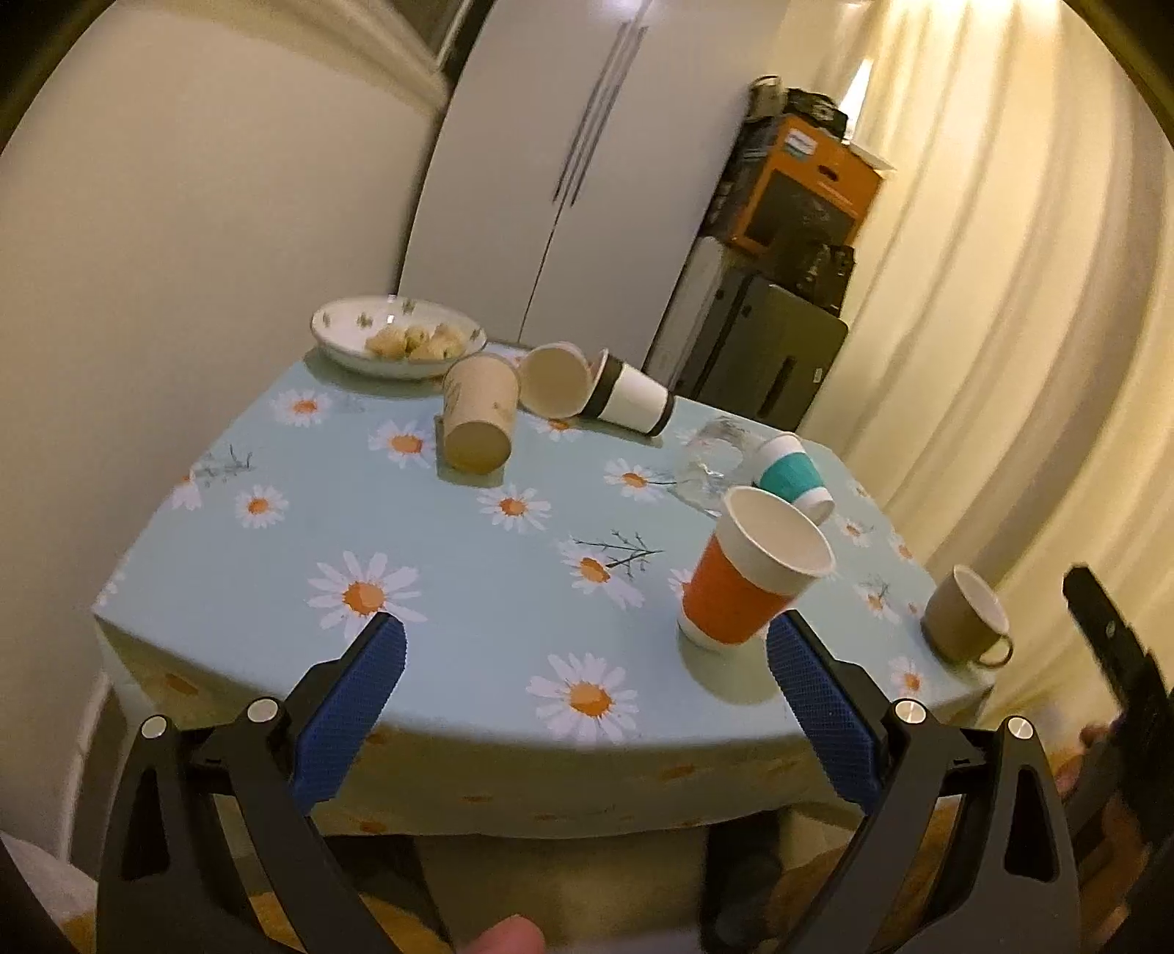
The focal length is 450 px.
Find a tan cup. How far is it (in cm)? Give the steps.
Location: (478, 419)
Endpoints: (443, 410), (516, 416)
Apparent size = sqrt((516 - 443)^2 + (416 - 410)^2) = 73 px
Physical size ≈ 5.5 cm
Distance from the camera = focal length * physical size / apparent size = 450 * 5.5 / 73 = 33.9 cm
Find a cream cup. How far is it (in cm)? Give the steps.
Location: (555, 379)
Endpoints: (553, 343), (560, 419)
Apparent size = sqrt((560 - 553)^2 + (419 - 343)^2) = 76 px
Physical size ≈ 7.7 cm
Distance from the camera = focal length * physical size / apparent size = 450 * 7.7 / 76 = 45.6 cm
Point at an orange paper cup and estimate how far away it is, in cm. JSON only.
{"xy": [749, 580], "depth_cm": 23.5}
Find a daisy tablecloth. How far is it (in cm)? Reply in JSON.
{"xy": [441, 573], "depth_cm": 25.6}
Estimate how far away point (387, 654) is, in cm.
9.6
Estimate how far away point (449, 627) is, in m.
0.228
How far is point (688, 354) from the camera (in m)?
1.523
